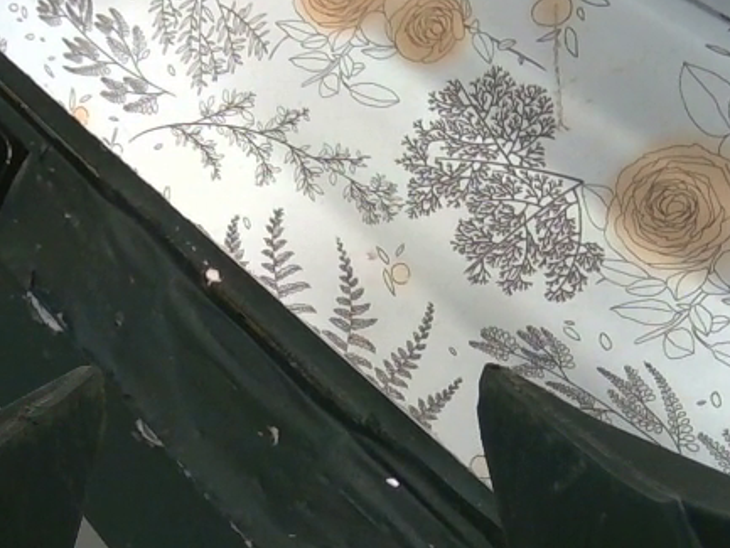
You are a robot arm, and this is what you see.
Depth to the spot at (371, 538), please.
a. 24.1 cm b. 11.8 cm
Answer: a
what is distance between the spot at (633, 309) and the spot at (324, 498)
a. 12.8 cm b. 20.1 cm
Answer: a
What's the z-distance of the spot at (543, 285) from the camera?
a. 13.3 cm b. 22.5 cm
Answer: b
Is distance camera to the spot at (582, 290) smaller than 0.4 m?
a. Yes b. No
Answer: a
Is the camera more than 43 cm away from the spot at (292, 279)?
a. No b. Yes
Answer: a
